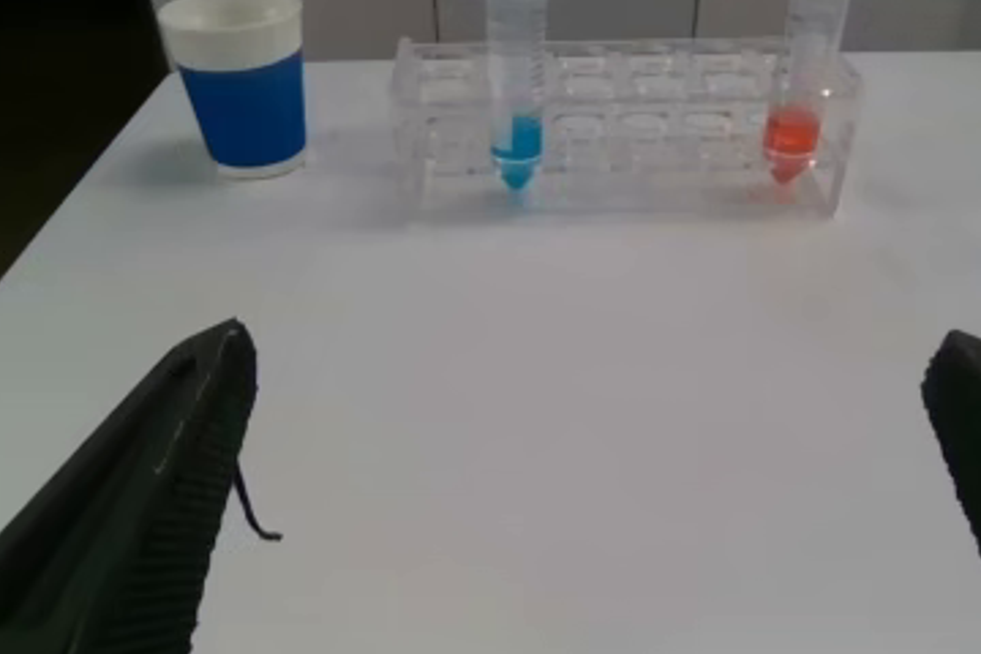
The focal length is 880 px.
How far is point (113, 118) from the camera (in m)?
2.493
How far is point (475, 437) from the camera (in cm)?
35.4
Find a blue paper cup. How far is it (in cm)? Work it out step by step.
Position in the image: (230, 25)
Edges: (182, 83), (300, 80)
Size in pixels = sqrt((300 - 182)**2 + (83 - 80)**2) = 118 px
True size ~ 6.5 cm
Depth = focal length * true size / size in pixels = 880 * 6.5 / 118 = 48.5 cm
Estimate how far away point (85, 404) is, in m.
0.374
